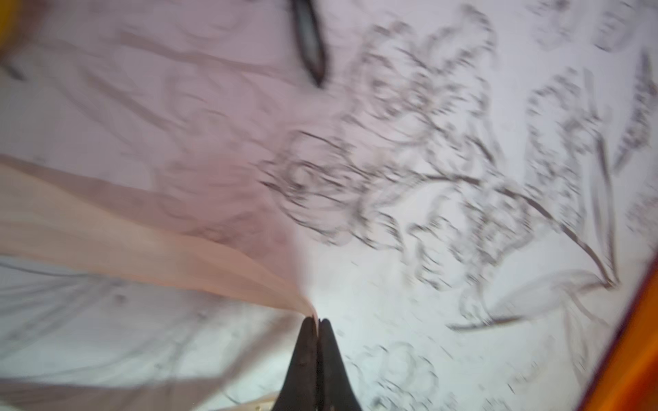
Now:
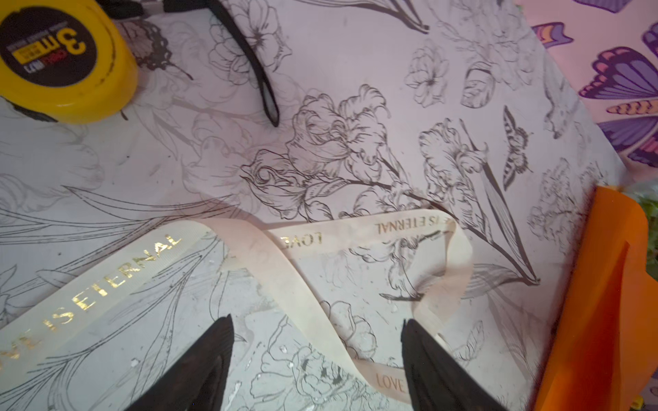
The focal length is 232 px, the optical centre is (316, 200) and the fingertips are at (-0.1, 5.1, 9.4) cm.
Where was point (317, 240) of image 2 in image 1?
[375, 269]
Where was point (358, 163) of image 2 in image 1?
[442, 147]
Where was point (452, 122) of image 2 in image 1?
[575, 75]
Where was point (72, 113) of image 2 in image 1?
out of view
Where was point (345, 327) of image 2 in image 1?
[402, 372]
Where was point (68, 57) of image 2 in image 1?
out of view
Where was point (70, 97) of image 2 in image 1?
out of view
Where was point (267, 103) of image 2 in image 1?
[305, 42]
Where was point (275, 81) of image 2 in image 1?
out of view
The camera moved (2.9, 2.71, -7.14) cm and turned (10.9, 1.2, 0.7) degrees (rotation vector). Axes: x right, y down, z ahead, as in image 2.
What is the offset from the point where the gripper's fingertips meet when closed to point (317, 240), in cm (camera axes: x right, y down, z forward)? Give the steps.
Match in image 1: (375, 269)
Lens distortion: small
With the camera's turn undone = (375, 269) rotated by (-10.9, -1.2, -0.7) degrees = (375, 319)
Disparity in y = 319 − 240 = 79 px
Pixels from centre = 319 − 200 = 119 px
Depth = (focal length × move down − pixels from centre × move ahead) ÷ disparity = (232 × 2.71 − 119 × (-7.14)) ÷ 79 = (628.72 − (-849.66)) ÷ 79 = 1478.38 ÷ 79 = 18.7 cm
Right of the camera ≈ 0.1 cm
Down from the camera ≈ 3.0 cm
From the fingertips = (right, down, depth) − fingertips = (0.1, 3.0, 18.7) − (-0.1, 5.1, 9.4) = (0.2, -2.1, 9.3) cm
Between the fingers? no
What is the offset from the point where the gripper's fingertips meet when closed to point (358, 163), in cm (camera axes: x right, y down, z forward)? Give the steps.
Match in image 1: (442, 147)
Lens distortion: small
With the camera's turn undone = (442, 147) rotated by (-10.9, -1.2, -0.7) degrees = (432, 191)
Disparity in x = 432 − 358 = 74 px
Pixels from centre = 432 − 316 = 116 px
Depth = (focal length × move right − pixels from centre × move ahead) ÷ disparity = (232 × 2.9 − 116 × (-7.14)) ÷ 74 = (672.8 − (-828.24)) ÷ 74 = 1501.04 ÷ 74 = 20.3 cm
Right of the camera = (x − centre x) × depth ÷ focal length = (358 − 316) × 20.3 ÷ 232 = 3.7 cm
Down from the camera = (y − centre y) × depth ÷ focal length = (163 − 200) × 20.3 ÷ 232 = -3.2 cm
From the fingertips = (right, down, depth) − fingertips = (3.7, -3.2, 20.3) − (-0.1, 5.1, 9.4) = (3.8, -8.3, 10.9) cm
Between the fingers? no
